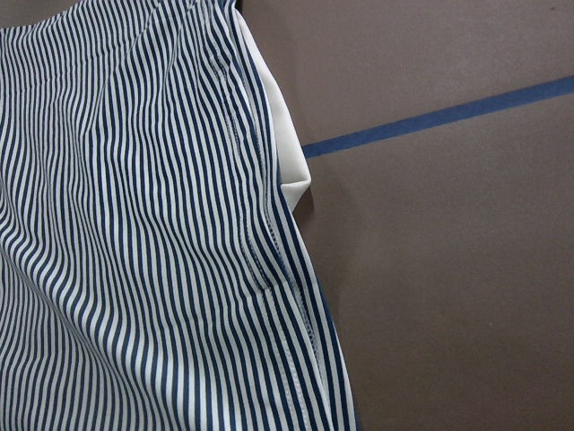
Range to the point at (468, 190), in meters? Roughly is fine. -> ~0.23 m
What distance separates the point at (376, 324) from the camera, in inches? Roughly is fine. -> ~9 in
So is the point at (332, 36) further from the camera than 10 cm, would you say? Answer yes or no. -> Yes
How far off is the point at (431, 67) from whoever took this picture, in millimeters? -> ~259 mm
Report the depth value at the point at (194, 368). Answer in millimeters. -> ~245 mm
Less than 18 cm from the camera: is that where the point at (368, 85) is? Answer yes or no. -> No
